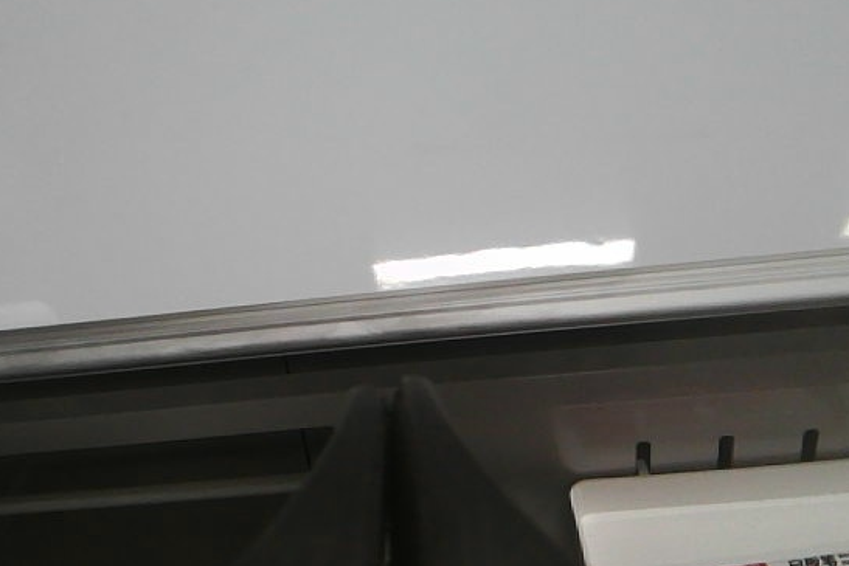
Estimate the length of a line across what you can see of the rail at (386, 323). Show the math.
Actual span ≈ 1.9 cm
Edge pixels: (384, 293), (388, 341)
Span in the image = sqrt((388 - 384)^2 + (341 - 293)^2) = 48 px
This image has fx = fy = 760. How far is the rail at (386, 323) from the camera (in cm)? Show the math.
Depth = focal length * actual span / span in the image = 760 * 1.9 / 48 = 30.1 cm
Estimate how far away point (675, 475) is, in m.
0.382
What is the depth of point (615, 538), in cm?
37.0
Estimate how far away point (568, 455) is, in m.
0.380
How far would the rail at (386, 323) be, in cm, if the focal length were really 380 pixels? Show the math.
Depth = focal length * actual span / span in the image = 380 * 1.9 / 48 = 15.0 cm
